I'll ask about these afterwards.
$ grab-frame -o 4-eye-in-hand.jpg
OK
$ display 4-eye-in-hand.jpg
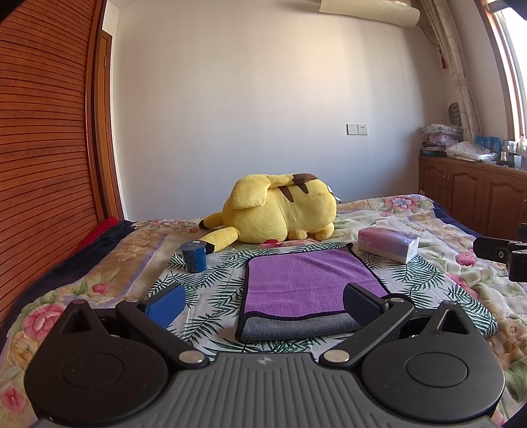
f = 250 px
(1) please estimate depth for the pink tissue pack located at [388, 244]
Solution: About 548 mm
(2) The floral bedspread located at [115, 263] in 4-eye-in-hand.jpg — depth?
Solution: About 601 mm
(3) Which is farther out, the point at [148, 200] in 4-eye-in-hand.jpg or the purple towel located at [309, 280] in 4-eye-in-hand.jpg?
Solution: The point at [148, 200] in 4-eye-in-hand.jpg
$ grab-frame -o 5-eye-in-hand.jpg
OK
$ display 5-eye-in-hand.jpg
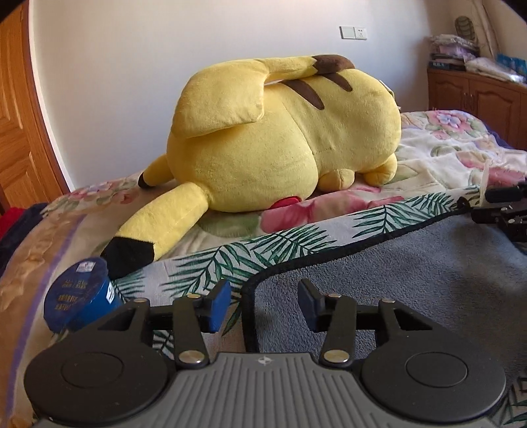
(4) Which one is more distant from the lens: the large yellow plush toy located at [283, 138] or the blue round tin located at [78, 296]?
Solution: The large yellow plush toy
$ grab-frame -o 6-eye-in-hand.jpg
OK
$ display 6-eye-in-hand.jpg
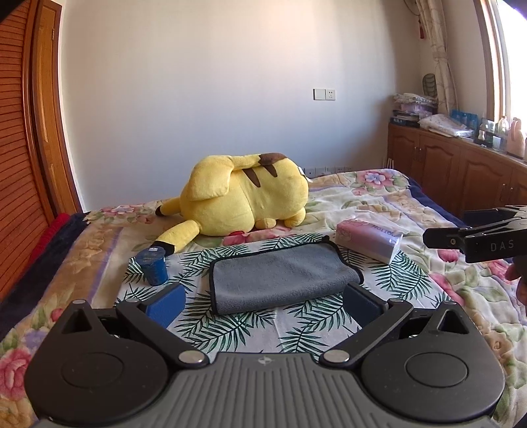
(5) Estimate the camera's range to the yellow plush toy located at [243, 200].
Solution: About 667 mm
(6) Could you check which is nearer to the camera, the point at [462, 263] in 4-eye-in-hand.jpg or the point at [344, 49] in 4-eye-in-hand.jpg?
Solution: The point at [462, 263] in 4-eye-in-hand.jpg
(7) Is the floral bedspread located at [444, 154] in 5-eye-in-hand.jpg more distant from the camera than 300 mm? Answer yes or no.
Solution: Yes
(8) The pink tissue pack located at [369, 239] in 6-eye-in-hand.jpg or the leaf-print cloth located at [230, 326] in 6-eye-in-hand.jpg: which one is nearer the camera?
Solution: The leaf-print cloth
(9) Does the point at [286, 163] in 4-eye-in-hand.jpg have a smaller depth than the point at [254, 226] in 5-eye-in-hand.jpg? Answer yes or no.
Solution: No
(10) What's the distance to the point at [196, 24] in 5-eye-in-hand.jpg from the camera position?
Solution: About 879 mm
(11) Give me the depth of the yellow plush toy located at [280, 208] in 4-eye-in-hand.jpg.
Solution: About 772 mm
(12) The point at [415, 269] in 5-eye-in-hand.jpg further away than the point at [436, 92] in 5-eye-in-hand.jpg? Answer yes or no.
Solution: No
